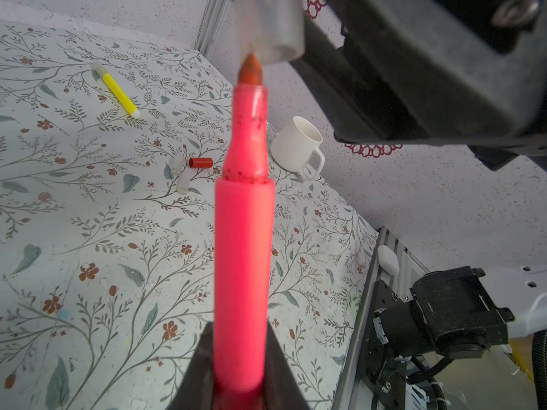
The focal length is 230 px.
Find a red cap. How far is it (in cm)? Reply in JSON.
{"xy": [196, 163], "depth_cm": 38.0}
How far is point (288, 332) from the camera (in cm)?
29.4
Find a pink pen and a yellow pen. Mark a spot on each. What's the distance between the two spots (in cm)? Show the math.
Pink pen: at (243, 185), depth ≈ 5.3 cm
Yellow pen: at (107, 77), depth ≈ 39.7 cm
Difference across the image ≈ 30.2 cm
Depth difference = 39.7 - 5.3 = 34.4 cm
Straight-line distance = √(difference across the image² + depth difference²) = √(30.2² + 34.4²) = 45.8 cm
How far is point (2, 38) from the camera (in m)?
0.35
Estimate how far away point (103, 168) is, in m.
0.30
